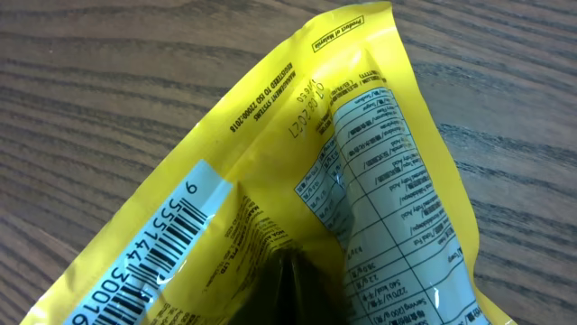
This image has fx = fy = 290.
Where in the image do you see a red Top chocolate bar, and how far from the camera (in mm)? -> I can't answer that: there isn't a red Top chocolate bar in the photo.
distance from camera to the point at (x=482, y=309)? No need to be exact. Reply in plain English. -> Its depth is about 84 mm.
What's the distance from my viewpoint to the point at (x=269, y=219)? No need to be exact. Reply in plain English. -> Approximately 91 mm.
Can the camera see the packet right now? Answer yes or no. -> yes
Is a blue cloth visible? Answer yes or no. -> no
